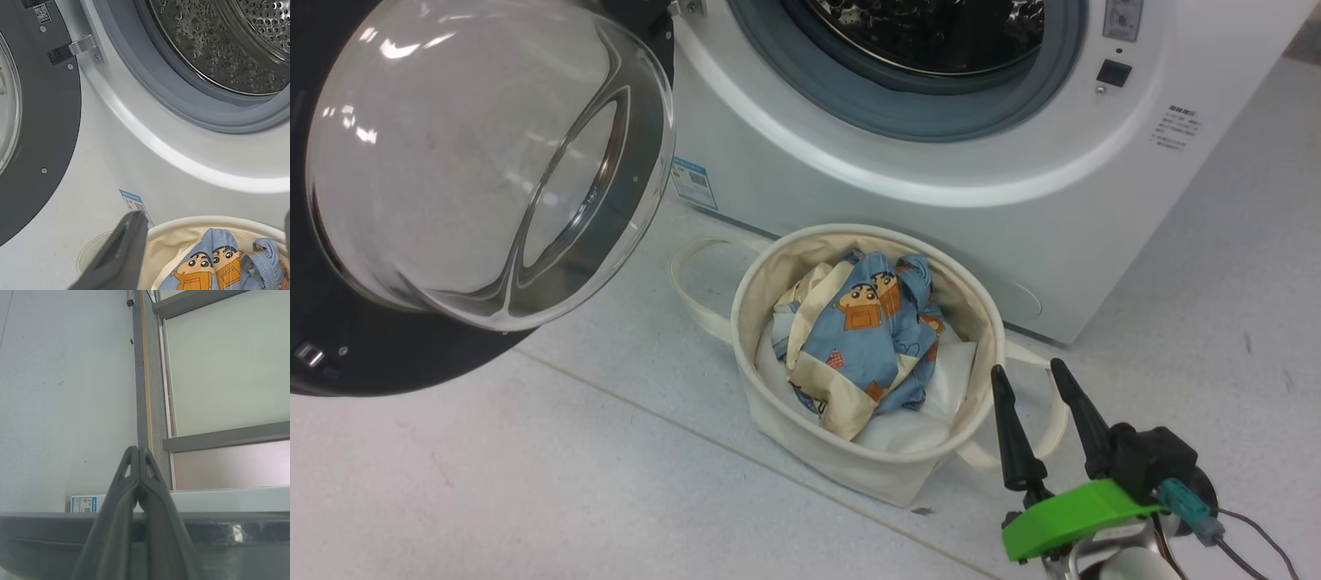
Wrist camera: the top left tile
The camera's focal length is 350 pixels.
A string stretched from point (x=173, y=197) to point (x=203, y=8) would measure 40 cm.
The distance from the camera to point (x=226, y=189) is 49 cm.
The distance from the camera to point (x=64, y=201) is 107 cm.
Point (x=203, y=8) sits 73 cm from the camera.
In this photo, of point (x=241, y=187) and point (x=102, y=120), the one closer to the camera is point (x=241, y=187).
Point (x=183, y=60) is at a depth of 55 cm.
From the viewpoint of this photo, point (x=173, y=197) is 60 cm away.
